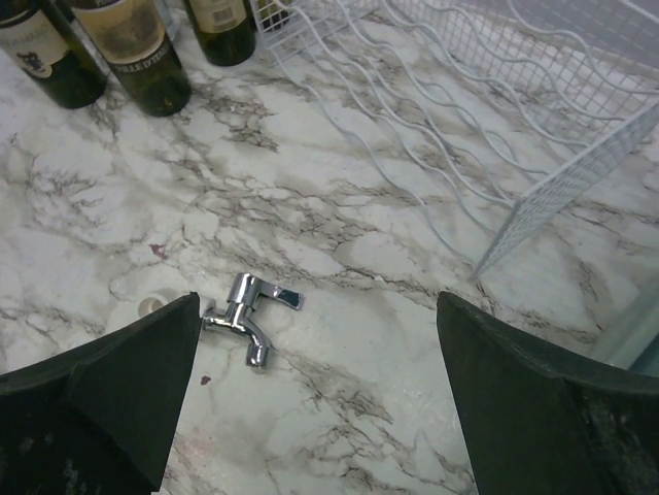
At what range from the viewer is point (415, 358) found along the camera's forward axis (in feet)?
1.192

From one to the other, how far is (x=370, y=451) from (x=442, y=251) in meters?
0.196

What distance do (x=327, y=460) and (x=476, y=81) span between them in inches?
17.64

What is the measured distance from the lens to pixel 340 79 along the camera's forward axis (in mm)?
505

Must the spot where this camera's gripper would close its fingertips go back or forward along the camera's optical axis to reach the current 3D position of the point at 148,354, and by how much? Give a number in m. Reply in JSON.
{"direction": "back", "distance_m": 0.041}

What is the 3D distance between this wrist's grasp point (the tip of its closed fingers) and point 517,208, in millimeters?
177

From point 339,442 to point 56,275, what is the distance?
33.6 cm

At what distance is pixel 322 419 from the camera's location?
0.348 meters

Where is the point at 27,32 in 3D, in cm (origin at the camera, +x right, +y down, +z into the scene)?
(-32.0, -22.8, 41.8)

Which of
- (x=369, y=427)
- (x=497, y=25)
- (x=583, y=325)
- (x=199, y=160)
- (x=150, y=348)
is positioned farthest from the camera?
(x=497, y=25)

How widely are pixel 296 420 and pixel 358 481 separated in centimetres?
7.1

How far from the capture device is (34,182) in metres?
0.471

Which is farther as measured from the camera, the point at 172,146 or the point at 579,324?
the point at 172,146

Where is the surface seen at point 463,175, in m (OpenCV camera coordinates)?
(0.142, -0.081, 0.437)

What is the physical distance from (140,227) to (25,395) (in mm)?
406

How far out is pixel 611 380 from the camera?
0.069m

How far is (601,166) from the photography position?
344mm

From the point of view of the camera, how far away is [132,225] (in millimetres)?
438

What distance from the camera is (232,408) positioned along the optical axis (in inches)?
13.99

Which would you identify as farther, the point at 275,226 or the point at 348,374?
the point at 275,226

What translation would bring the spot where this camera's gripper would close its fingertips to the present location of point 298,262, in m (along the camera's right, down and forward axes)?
(-0.029, -0.007, 0.259)

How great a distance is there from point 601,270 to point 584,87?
0.236 m

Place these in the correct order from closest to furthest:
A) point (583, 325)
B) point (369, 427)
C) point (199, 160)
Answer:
point (369, 427)
point (583, 325)
point (199, 160)

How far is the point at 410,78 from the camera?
497 millimetres

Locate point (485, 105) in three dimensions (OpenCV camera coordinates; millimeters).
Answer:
(180, -171, 473)

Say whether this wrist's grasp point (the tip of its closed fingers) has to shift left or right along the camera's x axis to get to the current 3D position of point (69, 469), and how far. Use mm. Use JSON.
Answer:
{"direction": "left", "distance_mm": 45}

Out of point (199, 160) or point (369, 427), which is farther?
point (199, 160)
